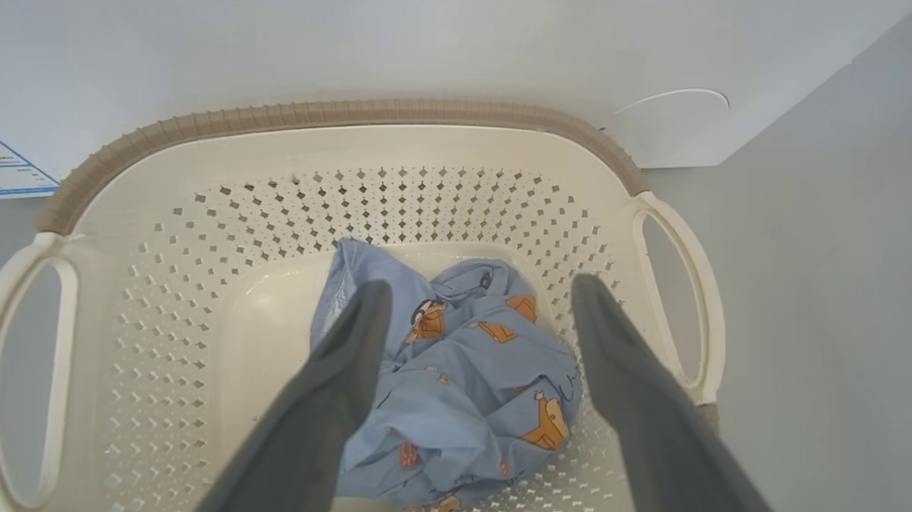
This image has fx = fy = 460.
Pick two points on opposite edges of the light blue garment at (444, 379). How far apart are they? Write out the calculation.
Physical span ≈ 15.4 cm
Endpoints: (426, 504), (461, 263)
Apparent span = √((461 − 426)² + (504 − 263)²) = 244 px
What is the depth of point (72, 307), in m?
0.178
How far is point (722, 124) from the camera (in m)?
0.339
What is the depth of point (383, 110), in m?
0.238
